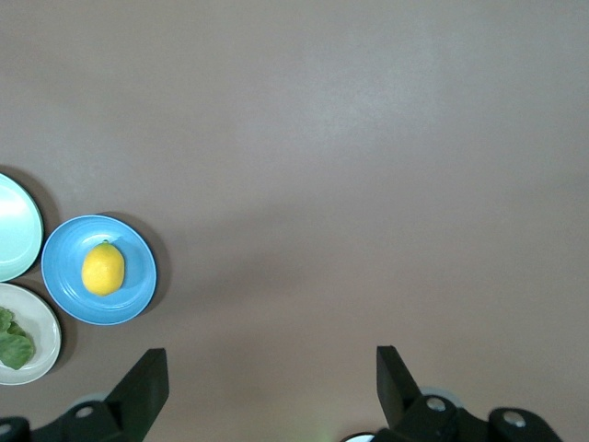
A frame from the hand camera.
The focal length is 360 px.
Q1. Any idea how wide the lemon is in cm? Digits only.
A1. 6.6

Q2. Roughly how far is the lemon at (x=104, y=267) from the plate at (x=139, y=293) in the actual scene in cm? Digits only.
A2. 8.2

